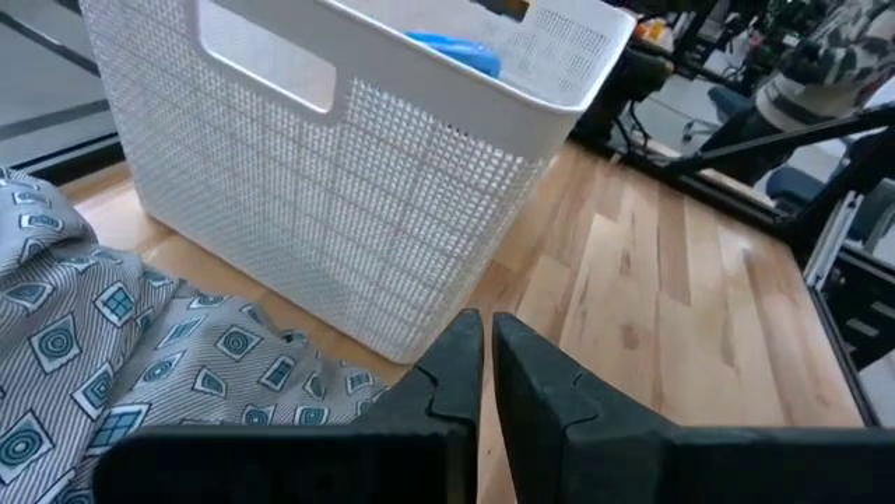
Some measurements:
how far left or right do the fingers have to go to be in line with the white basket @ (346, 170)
left: 0.066 meters
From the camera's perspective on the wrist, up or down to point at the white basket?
up
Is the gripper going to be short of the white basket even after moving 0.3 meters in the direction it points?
nope
